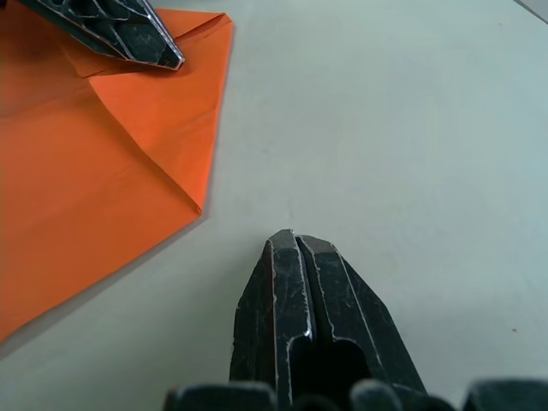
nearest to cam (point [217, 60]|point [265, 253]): Point [265, 253].
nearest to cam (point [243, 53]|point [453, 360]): Point [453, 360].
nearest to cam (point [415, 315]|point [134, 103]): Point [415, 315].
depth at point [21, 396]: 83 millimeters.
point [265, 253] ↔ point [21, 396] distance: 71 millimeters.
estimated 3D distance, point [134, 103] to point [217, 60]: 41 millimeters.
